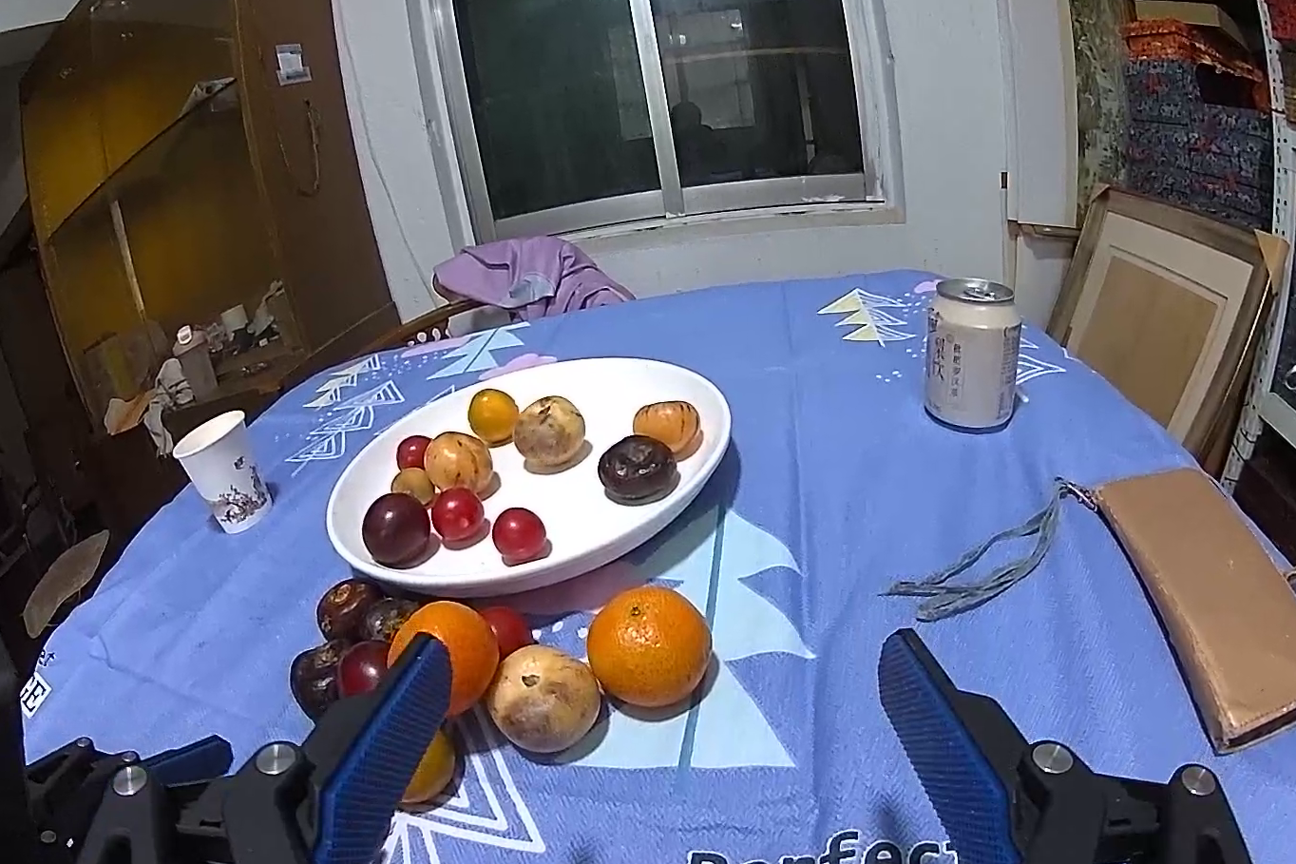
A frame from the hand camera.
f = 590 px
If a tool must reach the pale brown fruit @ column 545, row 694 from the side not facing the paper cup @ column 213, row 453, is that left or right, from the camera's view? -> right
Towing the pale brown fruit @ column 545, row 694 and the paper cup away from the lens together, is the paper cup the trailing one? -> no
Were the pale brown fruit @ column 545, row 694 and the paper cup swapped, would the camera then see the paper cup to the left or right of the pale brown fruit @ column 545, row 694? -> right
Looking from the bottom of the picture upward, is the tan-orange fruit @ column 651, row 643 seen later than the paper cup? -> no
